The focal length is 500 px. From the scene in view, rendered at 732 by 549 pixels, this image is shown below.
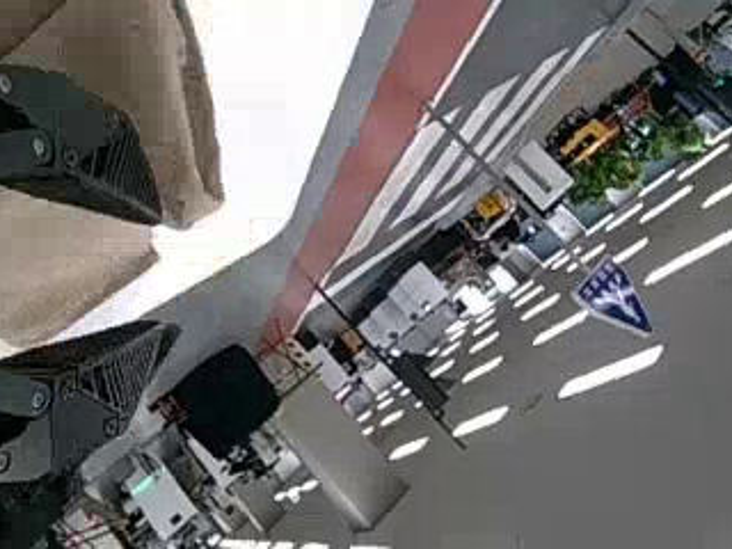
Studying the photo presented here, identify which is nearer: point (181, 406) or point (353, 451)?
point (181, 406)

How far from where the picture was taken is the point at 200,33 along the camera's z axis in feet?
1.126

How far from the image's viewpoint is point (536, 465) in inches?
173.56

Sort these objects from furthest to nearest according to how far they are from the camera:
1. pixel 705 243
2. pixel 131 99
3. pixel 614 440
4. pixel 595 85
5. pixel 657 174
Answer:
pixel 657 174 > pixel 595 85 > pixel 705 243 > pixel 614 440 > pixel 131 99

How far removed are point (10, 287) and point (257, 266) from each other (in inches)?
128.35

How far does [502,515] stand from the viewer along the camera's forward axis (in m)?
4.045

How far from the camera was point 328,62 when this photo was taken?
1.615ft

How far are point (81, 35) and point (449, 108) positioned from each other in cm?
393.5

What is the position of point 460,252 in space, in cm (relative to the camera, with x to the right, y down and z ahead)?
(177.9, -41.6, 956.7)

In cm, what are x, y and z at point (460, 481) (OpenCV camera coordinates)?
(98.4, 217.2, 526.7)

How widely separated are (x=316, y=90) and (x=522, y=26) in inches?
144.48

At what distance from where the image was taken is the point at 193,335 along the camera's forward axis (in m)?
3.809

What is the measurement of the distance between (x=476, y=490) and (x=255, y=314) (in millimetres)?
2725

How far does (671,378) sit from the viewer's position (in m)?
4.043

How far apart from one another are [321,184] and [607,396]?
330.3 cm

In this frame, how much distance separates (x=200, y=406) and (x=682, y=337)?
14.264 ft

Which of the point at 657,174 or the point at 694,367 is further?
the point at 657,174

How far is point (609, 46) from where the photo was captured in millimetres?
6528

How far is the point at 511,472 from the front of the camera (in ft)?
15.175

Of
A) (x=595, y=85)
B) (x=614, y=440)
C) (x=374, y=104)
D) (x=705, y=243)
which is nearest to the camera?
(x=374, y=104)

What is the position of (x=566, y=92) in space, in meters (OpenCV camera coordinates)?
(2.795, -2.560, 7.117)

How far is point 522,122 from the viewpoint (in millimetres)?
6520

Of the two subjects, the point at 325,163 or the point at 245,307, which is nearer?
the point at 325,163
